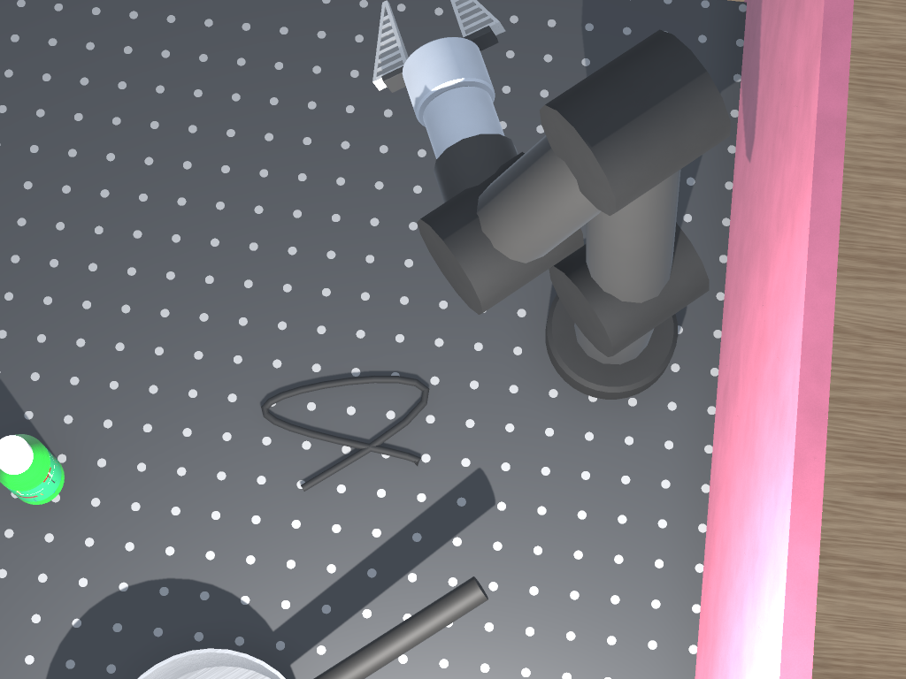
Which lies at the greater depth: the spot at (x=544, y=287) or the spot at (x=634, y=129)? The spot at (x=544, y=287).
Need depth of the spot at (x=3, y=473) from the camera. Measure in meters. ~1.61m.
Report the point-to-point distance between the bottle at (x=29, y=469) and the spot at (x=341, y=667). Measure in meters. ~0.30m.
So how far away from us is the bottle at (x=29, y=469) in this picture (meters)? ~1.61m.
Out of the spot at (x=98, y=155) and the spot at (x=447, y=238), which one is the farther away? The spot at (x=98, y=155).
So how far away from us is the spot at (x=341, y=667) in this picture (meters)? ~1.57m.
